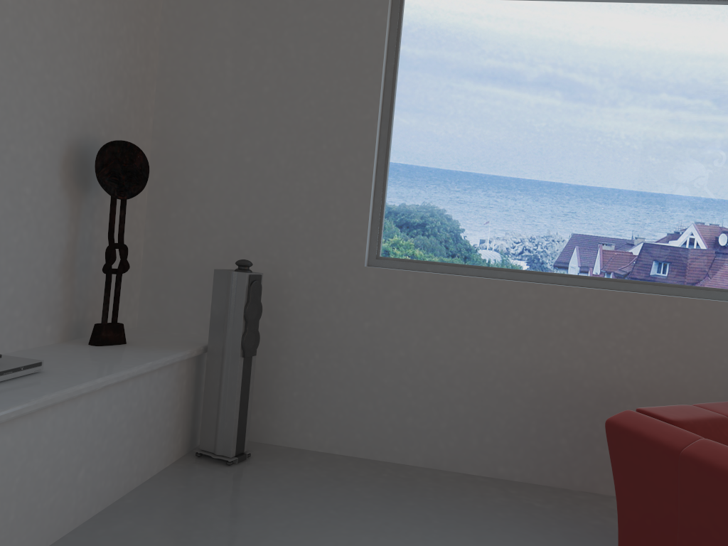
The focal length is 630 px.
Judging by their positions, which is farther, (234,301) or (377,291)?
(377,291)

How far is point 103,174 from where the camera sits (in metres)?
3.37

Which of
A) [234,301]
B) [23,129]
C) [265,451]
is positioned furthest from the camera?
[265,451]

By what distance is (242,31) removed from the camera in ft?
13.3

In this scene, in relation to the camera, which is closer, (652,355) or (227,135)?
(652,355)

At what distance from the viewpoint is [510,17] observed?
387 centimetres

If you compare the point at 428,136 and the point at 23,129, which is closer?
the point at 23,129

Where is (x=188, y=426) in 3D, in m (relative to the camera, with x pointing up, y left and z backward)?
(-0.91, 1.04, -3.74)

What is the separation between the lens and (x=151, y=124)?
415cm

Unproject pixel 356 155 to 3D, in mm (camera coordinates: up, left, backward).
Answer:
(733, 46, -3926)

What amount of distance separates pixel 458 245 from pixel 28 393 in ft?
8.25

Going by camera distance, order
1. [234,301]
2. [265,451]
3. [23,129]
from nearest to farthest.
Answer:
[23,129], [234,301], [265,451]

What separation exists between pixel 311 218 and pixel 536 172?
1.42m

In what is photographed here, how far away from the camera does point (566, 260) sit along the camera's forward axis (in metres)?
3.84

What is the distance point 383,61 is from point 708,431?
2678 mm

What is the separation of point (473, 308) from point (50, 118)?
2540 mm

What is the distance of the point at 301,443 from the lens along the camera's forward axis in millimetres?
4031

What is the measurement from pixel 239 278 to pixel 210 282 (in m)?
0.59

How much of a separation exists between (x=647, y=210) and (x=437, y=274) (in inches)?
51.1

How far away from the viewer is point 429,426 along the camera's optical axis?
388cm

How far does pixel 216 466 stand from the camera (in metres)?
3.58

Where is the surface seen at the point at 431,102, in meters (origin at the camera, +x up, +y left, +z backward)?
(1.08, -0.42, -3.97)

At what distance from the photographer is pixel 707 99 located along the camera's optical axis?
3683mm
